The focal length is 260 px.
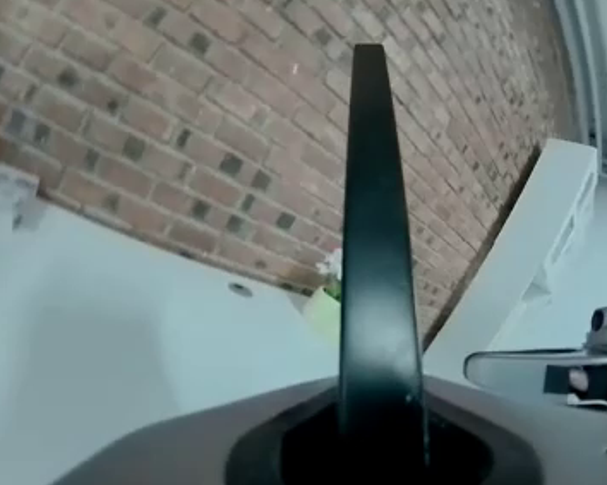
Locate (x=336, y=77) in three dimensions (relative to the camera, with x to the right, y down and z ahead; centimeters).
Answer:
(6.4, -39.5, 55.9)

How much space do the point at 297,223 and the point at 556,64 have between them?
1616 mm

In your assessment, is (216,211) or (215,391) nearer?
(215,391)

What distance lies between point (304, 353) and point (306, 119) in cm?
51.2

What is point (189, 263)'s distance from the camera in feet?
1.91

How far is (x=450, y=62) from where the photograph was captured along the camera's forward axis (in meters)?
0.63

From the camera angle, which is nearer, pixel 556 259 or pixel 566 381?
pixel 566 381

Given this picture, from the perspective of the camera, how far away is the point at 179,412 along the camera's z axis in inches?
9.97

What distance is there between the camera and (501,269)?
938 millimetres

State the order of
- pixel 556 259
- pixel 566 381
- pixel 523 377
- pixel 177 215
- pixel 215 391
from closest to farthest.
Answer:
pixel 566 381 → pixel 523 377 → pixel 215 391 → pixel 177 215 → pixel 556 259

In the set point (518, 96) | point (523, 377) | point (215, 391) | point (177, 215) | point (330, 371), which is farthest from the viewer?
point (518, 96)

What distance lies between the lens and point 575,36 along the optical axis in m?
0.71

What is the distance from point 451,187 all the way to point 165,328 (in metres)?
0.95

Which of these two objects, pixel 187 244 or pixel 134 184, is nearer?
pixel 134 184

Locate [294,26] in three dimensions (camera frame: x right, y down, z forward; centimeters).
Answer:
(-4.4, -46.9, 48.0)

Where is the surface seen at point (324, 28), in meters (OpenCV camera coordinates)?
(0.024, -0.491, 0.499)

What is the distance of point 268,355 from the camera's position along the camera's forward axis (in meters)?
0.43

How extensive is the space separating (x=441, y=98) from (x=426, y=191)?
1.027 ft

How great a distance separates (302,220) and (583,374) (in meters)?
0.64

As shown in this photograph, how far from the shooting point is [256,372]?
1.221 feet

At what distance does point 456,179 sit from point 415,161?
24.0 cm

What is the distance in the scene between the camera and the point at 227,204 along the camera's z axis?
599mm

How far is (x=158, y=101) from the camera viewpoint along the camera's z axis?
0.47 meters
